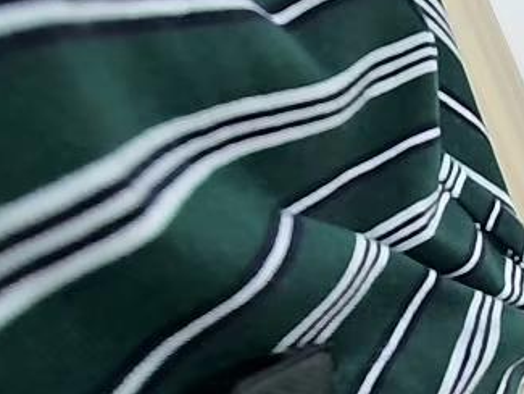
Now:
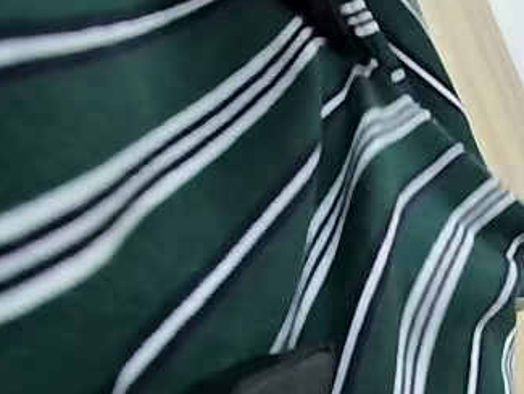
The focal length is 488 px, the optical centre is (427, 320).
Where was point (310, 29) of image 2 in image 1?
moved
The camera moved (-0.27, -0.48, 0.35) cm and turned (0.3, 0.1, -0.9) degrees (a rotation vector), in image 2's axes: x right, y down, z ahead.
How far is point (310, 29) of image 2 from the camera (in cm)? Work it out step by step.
Same point in image 1: it moved, so can't triangulate
Estimated depth ≈ 15.3 cm
